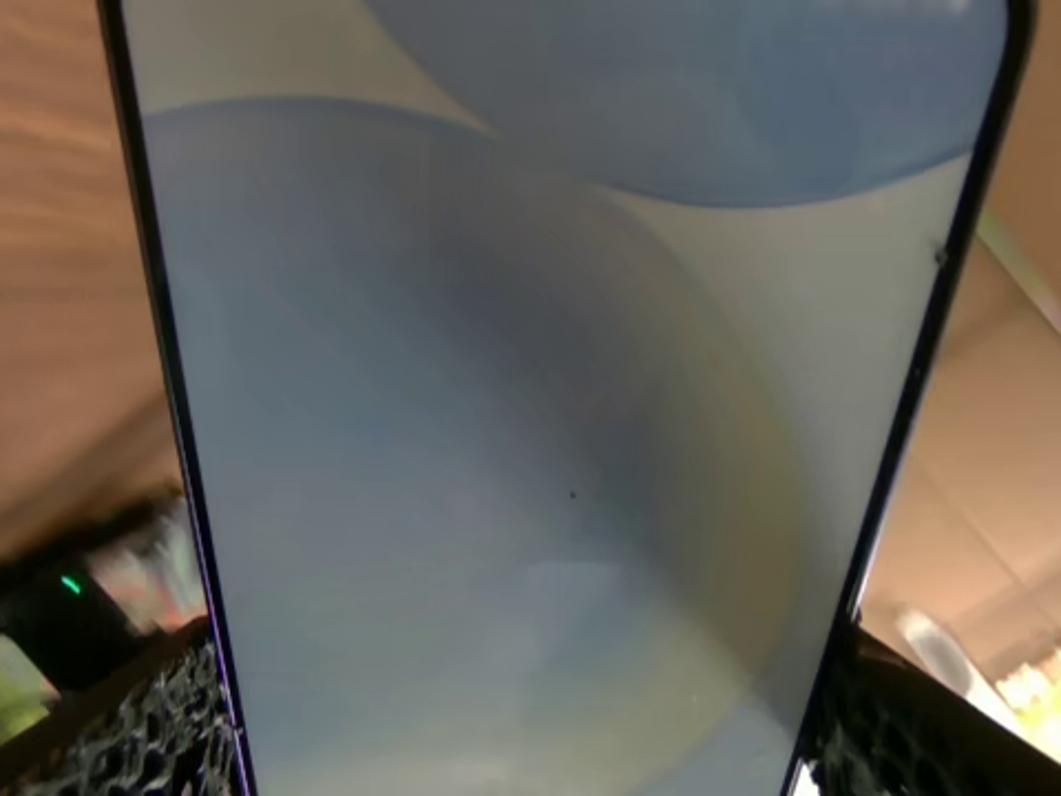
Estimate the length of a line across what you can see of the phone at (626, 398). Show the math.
Real size ≈ 7.6 cm
Edge pixels: (171, 398), (918, 398)
Size in pixels = 918 − 171 = 747 px
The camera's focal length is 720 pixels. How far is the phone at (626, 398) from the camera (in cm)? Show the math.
Distance from the camera = focal length × real size / size in pixels = 720 × 7.6 / 747 = 7.3 cm
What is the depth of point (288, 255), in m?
0.068
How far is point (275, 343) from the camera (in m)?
0.071
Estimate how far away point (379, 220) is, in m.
0.066
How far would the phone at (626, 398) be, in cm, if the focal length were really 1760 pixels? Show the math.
Distance from the camera = focal length × real size / size in pixels = 1760 × 7.6 / 747 = 17.9 cm
